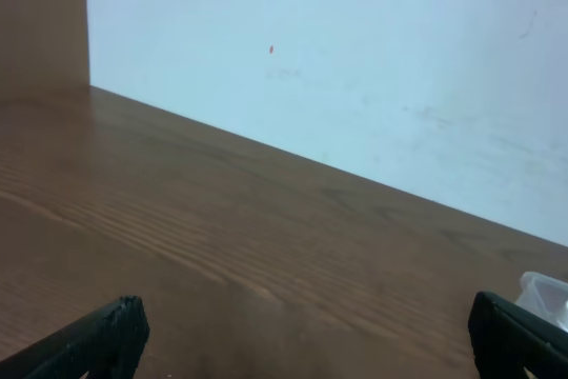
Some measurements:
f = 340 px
How far do I shift left or right to line up with the container seen at [540, 286]? 0.213 meters to the right.
Range to the container seen at [540, 286]? 0.300 meters.
